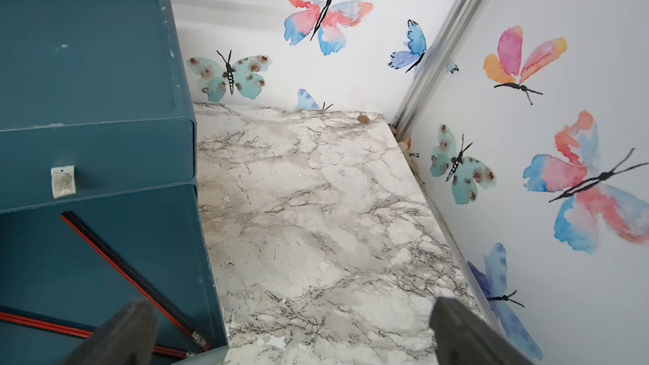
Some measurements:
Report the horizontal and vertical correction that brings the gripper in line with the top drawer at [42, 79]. Left: 181 mm, then up: 31 mm
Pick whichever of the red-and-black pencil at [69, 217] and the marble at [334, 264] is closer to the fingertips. The red-and-black pencil
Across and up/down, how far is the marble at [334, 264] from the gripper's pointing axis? Right: 66 mm, then down: 231 mm
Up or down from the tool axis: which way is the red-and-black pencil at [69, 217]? Down
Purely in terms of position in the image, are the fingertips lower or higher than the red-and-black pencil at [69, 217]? Lower
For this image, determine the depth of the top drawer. Around 222 mm
